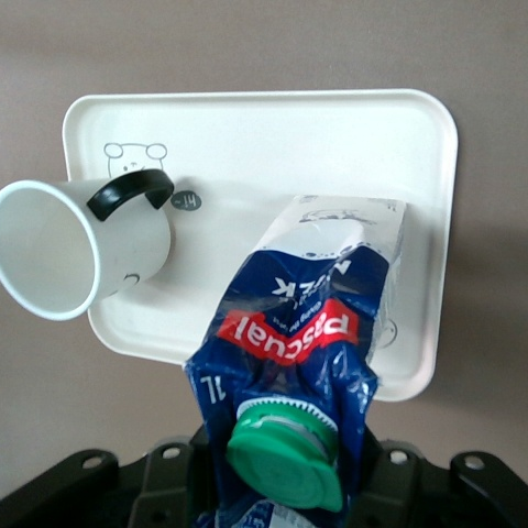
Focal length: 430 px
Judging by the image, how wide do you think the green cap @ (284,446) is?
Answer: 30 mm wide.
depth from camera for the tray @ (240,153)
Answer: The camera is 317 mm from the tray @ (240,153).
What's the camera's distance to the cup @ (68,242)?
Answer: It's roughly 344 mm from the lens.
